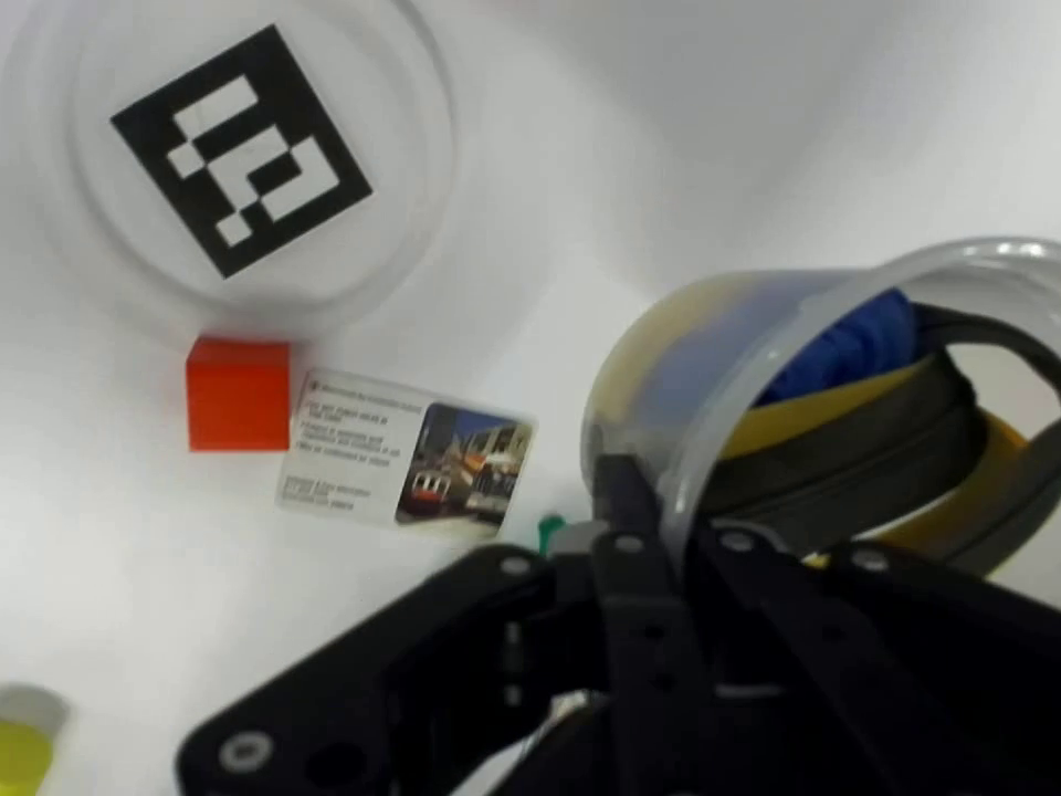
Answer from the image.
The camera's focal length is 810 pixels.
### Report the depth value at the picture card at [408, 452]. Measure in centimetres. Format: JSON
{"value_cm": 29.3}

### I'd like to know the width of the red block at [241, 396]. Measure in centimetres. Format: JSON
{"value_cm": 3.0}

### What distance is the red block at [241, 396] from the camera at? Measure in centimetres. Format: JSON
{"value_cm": 24.3}

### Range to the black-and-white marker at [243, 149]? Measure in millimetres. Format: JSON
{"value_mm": 246}

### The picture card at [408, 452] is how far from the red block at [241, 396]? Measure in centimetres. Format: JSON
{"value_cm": 7.0}

